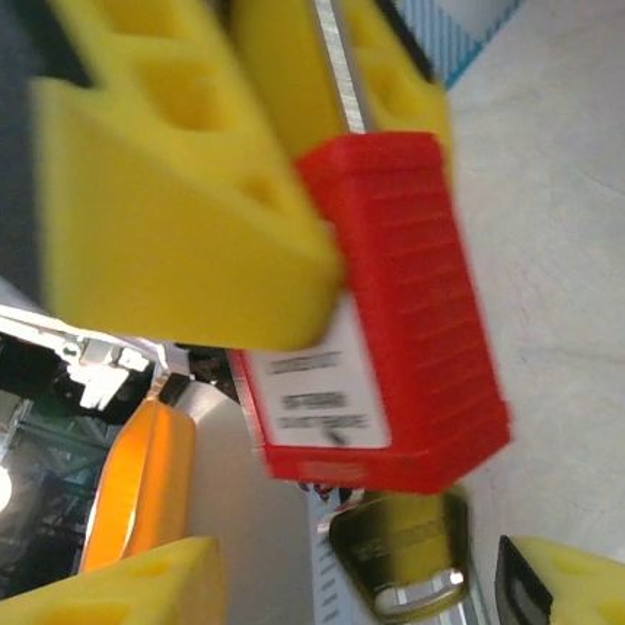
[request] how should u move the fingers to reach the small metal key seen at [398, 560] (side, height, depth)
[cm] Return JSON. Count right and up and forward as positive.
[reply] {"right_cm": 0.6, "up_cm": 0.3, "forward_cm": -0.1}
